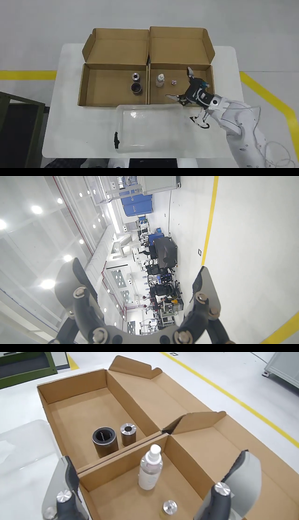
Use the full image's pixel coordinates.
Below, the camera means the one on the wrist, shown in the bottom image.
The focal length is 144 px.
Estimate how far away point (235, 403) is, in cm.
170.1
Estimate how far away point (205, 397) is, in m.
1.683
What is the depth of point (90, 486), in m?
0.295
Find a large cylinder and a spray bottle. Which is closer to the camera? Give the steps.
Large cylinder: pixel (104, 442), depth ≈ 29.7 cm
Spray bottle: pixel (148, 473), depth ≈ 25.4 cm
Depths: 25.4 < 29.7
Closer: spray bottle
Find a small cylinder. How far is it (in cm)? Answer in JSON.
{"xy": [128, 434], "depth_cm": 34.3}
